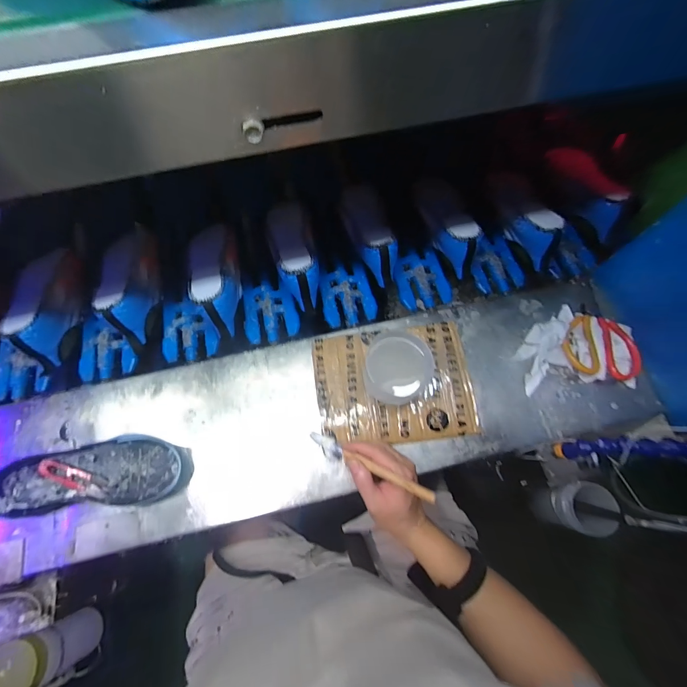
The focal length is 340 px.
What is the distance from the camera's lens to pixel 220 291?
0.526m

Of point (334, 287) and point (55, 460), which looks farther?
point (334, 287)

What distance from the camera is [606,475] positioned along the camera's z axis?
1.800 feet

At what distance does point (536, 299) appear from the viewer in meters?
0.585

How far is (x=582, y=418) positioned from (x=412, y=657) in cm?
41.0

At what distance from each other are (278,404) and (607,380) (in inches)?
20.00

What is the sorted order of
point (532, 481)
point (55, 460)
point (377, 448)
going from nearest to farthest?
point (377, 448) < point (55, 460) < point (532, 481)

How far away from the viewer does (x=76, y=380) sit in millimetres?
577

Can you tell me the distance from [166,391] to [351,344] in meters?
0.297

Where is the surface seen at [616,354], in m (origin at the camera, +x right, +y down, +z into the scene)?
(0.429, 0.017, 0.533)

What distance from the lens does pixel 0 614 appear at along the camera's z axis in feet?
1.560

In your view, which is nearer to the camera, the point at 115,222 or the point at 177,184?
the point at 177,184

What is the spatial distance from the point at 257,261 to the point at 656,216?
0.622 metres

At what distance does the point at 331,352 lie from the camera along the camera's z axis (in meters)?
0.535

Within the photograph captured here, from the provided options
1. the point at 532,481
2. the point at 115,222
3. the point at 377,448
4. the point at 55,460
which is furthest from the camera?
the point at 115,222

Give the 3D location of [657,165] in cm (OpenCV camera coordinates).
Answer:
(45.6, -25.9, 49.1)

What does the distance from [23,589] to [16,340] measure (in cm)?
35.2

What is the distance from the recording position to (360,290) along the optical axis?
62.8cm

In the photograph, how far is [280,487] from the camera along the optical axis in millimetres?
481

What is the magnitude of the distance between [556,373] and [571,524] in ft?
0.766

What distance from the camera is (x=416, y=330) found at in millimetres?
542

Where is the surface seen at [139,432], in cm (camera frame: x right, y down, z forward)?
(-30.1, 13.2, 50.1)

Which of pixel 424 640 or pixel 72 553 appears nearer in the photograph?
pixel 424 640
